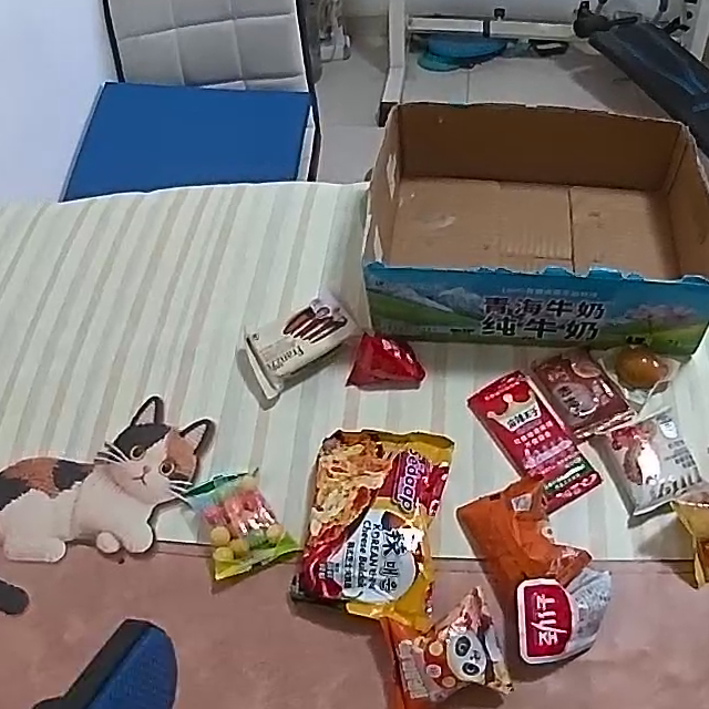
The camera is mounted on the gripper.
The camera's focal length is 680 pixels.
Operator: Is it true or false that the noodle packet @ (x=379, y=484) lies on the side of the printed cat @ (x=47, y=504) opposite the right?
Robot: false
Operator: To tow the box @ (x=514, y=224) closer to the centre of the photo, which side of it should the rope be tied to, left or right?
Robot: left
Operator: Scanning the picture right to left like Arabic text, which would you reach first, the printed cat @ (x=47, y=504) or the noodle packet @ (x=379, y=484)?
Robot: the noodle packet
